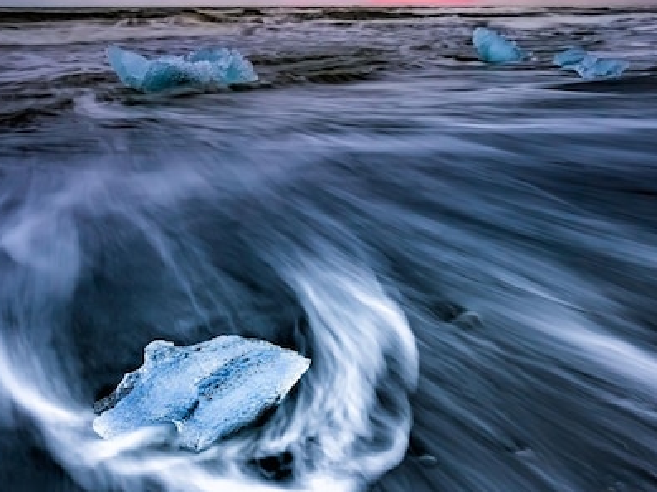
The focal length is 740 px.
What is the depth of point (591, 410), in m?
1.90
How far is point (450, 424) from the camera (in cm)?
185.8
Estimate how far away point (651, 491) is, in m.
1.63
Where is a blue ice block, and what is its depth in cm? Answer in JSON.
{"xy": [202, 390], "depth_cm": 182.4}
